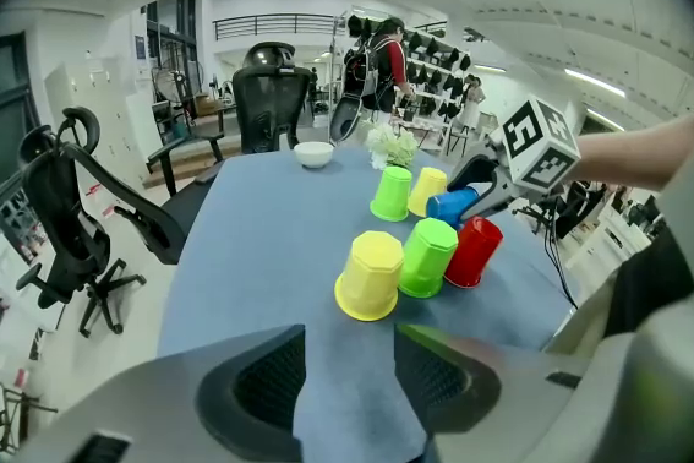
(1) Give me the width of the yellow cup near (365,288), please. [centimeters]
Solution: I'd estimate 5.1cm.
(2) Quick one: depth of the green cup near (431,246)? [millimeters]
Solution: The depth is 179mm.
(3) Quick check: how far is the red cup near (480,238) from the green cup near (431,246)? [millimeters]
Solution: Looks like 78mm.
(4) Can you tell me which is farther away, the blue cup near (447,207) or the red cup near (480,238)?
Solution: the blue cup
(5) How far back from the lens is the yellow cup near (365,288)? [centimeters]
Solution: About 16.5cm.
